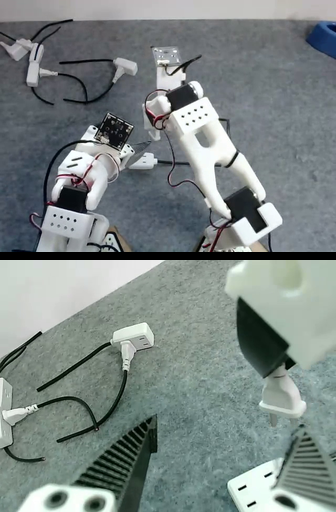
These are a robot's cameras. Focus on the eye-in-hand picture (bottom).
1. How far is the white outlet block near x=255, y=491 to the white plug near x=281, y=400, in inches?
3.2
2. How far is pixel x=125, y=451 to the mated adapter near x=137, y=338, in inches?
8.5
3. How far is pixel x=27, y=436 to pixel x=213, y=488, in inches?
9.4
4. How far is pixel x=128, y=424 to pixel x=326, y=385, in inches?
7.6
5. How far is pixel x=177, y=288 to pixel x=282, y=370, in inches?
11.6
6. camera to the white outlet block near x=255, y=491 distance pls
(Unit: inches)
6.7
7. Could you estimate how far the white plug near x=281, y=400 is from the camera, in inches?
5.0
